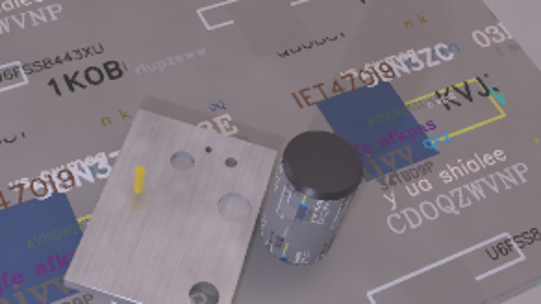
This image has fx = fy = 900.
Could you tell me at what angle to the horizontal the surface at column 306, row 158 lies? around 0 degrees
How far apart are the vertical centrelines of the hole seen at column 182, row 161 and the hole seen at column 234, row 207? around 0.066 m
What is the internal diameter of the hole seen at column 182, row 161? around 0.022 m
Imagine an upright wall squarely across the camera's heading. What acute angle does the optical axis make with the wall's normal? around 55 degrees
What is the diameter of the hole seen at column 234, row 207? around 0.031 m
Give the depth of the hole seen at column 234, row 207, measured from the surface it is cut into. around 0.008 m
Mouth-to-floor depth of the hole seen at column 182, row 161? around 0.010 m
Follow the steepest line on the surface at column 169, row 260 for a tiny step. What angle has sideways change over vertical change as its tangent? around 90 degrees
